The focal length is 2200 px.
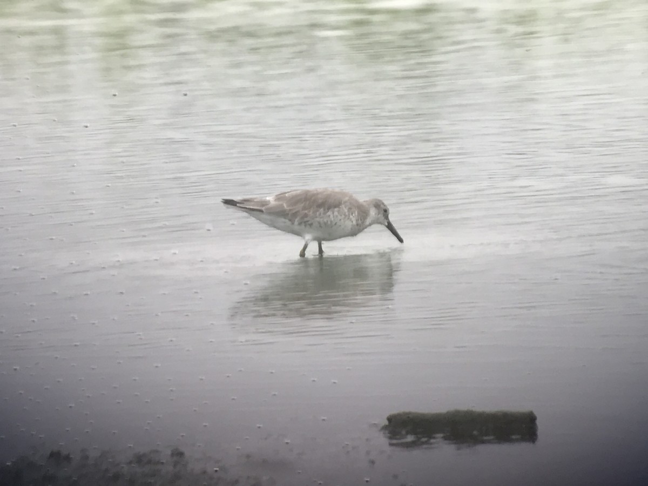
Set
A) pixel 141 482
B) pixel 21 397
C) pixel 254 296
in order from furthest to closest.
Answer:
pixel 254 296 > pixel 21 397 > pixel 141 482

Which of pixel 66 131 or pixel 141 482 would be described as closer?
pixel 141 482

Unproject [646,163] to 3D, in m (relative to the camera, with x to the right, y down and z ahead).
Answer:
(3.30, -0.81, 22.56)

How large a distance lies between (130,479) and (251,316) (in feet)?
16.5

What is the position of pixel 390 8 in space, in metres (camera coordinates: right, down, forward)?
(1.23, -4.33, 40.62)

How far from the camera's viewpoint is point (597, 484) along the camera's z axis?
10.7 metres

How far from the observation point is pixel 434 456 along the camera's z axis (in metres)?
11.2

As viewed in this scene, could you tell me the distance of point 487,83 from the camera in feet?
96.6

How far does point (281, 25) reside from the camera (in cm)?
3837

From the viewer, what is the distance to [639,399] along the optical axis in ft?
41.0

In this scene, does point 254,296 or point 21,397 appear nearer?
point 21,397

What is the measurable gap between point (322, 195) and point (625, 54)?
12975mm

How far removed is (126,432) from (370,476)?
6.09 ft

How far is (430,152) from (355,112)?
143 inches

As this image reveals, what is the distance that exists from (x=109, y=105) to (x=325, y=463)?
19.0 metres

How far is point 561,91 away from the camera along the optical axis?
93.4ft

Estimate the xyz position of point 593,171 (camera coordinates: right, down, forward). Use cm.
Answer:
(272, -72, 2225)

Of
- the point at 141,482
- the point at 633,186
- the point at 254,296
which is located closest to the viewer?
the point at 141,482

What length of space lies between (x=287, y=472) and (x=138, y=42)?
2727 cm

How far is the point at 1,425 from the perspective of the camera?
1250cm

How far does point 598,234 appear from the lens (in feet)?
61.5

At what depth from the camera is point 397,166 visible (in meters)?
23.2

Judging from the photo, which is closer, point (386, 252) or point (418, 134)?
point (386, 252)
